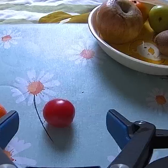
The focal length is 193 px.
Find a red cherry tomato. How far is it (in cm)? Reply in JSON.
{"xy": [58, 112], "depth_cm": 19.2}
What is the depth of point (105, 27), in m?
0.26
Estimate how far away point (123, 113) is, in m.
0.21
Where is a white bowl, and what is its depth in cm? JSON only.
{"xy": [148, 64], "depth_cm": 21.5}
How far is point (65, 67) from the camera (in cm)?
27.0
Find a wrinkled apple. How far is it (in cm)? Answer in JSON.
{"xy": [118, 20], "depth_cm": 24.9}
